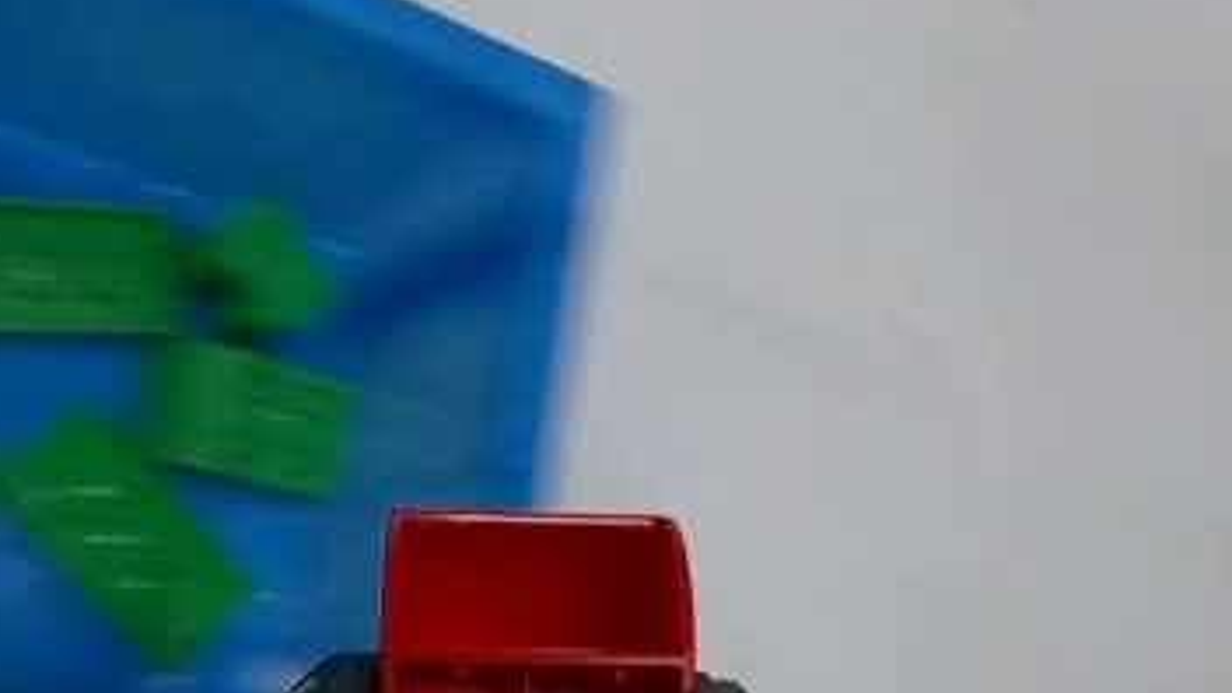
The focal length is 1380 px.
The green brick located at (85, 495) sits 13 inches from the camera.
Lengthwise, the green lego located at (250, 418) comes in at around 2 inches.
